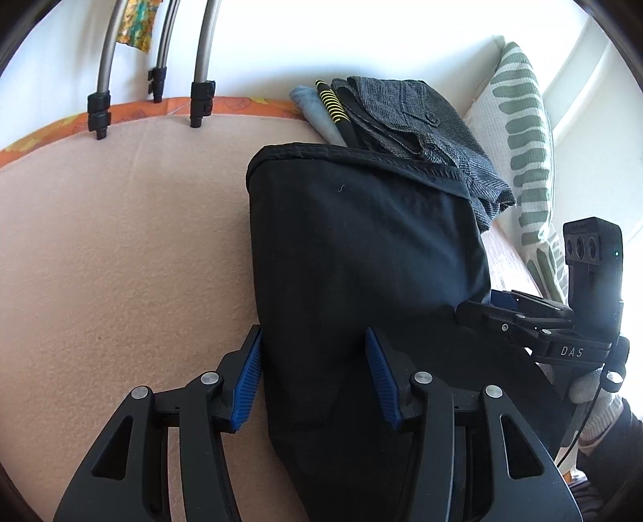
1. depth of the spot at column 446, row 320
14.6 cm
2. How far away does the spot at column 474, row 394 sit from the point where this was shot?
6.6 cm
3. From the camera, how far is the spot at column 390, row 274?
13.1 cm
